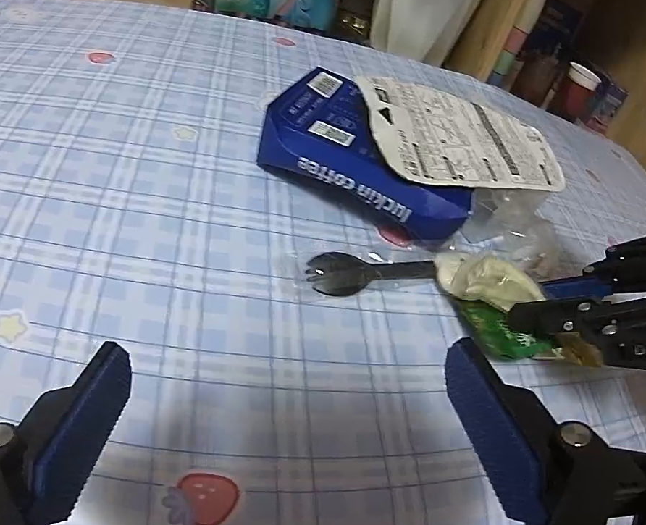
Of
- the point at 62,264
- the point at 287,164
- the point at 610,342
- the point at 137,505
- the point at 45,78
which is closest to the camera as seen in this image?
the point at 137,505

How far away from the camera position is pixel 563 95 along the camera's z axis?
2.288 ft

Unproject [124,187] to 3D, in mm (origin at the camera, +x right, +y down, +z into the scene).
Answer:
(-122, -45, 253)

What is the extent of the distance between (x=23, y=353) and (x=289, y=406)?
0.411ft

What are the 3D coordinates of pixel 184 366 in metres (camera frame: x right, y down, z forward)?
(-0.062, 0.049, 0.194)

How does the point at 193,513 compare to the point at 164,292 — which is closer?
the point at 193,513

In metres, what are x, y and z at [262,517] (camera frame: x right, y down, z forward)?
(-0.022, 0.105, 0.160)

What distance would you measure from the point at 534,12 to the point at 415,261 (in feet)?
1.818

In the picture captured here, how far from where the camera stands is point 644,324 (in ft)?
0.541

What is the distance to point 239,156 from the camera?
30.8 centimetres

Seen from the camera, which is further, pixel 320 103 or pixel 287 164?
pixel 320 103

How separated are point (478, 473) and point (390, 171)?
0.183 m

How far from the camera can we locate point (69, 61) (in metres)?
0.331

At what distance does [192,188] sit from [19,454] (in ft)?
0.743

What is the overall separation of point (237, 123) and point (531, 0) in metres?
0.537

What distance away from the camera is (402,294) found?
0.882 feet

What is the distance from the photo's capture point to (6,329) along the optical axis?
16.9cm

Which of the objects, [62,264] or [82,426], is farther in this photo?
[62,264]

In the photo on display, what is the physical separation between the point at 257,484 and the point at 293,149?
194 mm

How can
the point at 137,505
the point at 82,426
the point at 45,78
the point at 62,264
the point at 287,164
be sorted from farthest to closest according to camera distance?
the point at 45,78 > the point at 287,164 > the point at 62,264 > the point at 137,505 > the point at 82,426

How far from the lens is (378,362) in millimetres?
230

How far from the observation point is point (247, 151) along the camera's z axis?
0.314 m

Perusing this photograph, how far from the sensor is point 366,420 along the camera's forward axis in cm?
20.5
